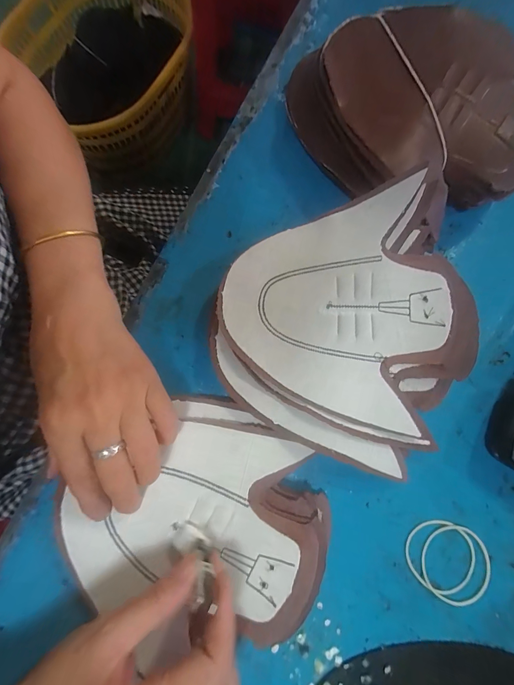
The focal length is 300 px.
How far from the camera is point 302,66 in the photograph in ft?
0.923

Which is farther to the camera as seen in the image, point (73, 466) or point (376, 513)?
point (376, 513)

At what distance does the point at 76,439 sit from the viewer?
17.6 centimetres

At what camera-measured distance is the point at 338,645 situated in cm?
21.7

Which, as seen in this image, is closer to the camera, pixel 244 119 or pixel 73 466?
pixel 73 466

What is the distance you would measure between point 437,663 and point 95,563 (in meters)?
0.252

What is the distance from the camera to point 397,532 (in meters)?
0.232

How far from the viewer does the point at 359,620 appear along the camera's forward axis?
0.221 m

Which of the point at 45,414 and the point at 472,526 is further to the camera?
the point at 472,526

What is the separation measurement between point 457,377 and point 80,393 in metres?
0.257

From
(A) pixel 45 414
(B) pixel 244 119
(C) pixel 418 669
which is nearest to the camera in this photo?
(A) pixel 45 414

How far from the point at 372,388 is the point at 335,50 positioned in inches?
10.77

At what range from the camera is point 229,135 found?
288 mm

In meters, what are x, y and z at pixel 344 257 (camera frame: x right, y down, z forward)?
(0.069, -0.067, 0.238)

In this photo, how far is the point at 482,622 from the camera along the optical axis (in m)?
0.224

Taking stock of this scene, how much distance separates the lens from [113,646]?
154mm

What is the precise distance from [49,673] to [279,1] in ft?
3.615

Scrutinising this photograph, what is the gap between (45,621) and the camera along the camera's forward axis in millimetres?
217

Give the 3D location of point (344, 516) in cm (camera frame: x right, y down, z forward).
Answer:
(6.7, 13.5, 23.5)

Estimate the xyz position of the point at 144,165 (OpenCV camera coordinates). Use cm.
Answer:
(-37.6, -59.0, 101.2)

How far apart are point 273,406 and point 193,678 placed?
0.143 metres

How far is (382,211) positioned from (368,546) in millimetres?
255

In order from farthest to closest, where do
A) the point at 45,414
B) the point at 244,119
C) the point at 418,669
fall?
1. the point at 244,119
2. the point at 418,669
3. the point at 45,414
